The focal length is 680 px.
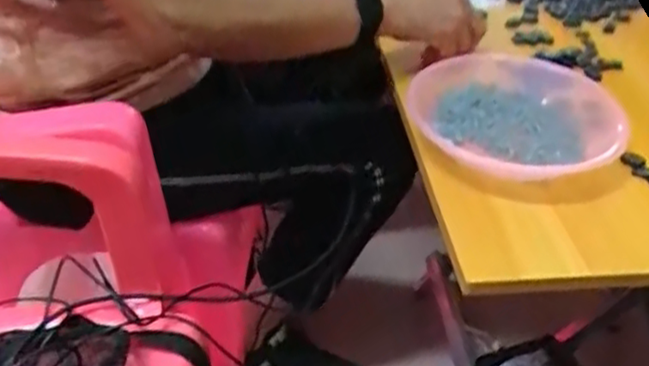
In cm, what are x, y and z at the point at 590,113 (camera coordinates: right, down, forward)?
(25.4, -6.6, 64.8)

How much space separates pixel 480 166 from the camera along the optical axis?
0.568 m

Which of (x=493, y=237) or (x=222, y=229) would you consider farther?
(x=222, y=229)

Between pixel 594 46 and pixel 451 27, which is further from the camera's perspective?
pixel 594 46

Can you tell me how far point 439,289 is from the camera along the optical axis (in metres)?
1.071

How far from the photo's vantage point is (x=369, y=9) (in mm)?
622

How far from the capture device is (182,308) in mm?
695

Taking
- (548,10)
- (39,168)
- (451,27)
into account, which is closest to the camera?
(39,168)

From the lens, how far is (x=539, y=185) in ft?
1.859

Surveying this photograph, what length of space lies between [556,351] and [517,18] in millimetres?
412

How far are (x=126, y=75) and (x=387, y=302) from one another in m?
0.557

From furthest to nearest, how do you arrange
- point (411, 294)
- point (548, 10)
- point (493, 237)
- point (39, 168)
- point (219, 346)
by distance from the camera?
point (411, 294)
point (548, 10)
point (219, 346)
point (39, 168)
point (493, 237)

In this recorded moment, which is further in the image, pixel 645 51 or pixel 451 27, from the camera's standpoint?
pixel 645 51

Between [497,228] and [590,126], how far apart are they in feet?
0.598

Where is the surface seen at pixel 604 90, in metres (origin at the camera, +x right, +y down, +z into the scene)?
(0.283, -0.093, 0.685)

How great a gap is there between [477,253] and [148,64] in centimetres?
40.1

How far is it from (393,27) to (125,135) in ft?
0.939

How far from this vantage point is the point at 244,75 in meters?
0.757

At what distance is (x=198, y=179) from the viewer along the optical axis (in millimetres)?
749

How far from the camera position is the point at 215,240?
851 mm

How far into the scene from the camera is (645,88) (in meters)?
0.691

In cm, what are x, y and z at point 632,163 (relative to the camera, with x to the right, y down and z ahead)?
(27.0, -1.7, 59.3)

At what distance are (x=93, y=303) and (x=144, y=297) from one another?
5.0cm
